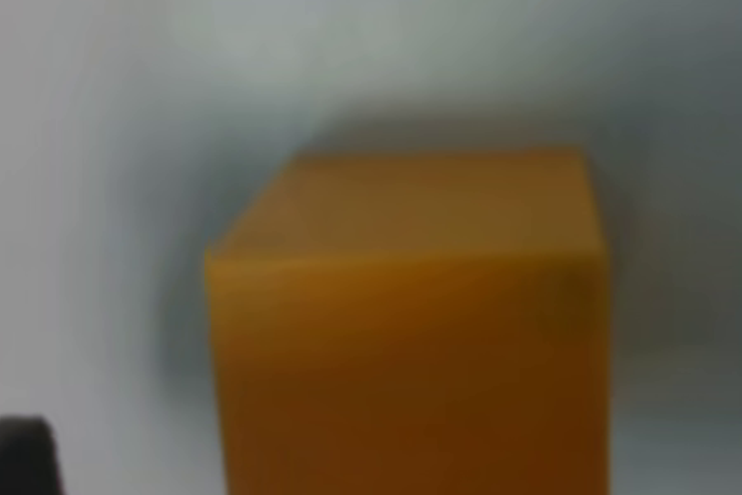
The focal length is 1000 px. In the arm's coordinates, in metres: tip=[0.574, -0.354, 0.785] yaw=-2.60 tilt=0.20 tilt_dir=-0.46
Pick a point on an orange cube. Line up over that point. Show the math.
Orange cube: pixel (414, 367)
Where the gripper would land: (446, 451)
Gap right in the picture: about -0.003 m
Gap up in the picture: about 0.019 m
Picture right, in the arm's axes = (cos(yaw), sin(yaw)) = (cos(-2.60), sin(-2.60)) = (-0.857, -0.516)
Picture up, in the arm's axes = (-sin(yaw), cos(yaw)) = (0.516, -0.857)
Move = gap right * picture right + gap up * picture up = -0.003 * (-0.857, -0.516) + 0.019 * (0.516, -0.857) = (0.012, -0.015) m
Goal = tip + move = (0.574, -0.354) + (0.012, -0.015) = (0.586, -0.369) m
Length of the move = sqrt(0.012^2 + (-0.015)^2) = 0.019 m
Lined up already (within 0.02 m)? 0.019 < 0.02, so yes
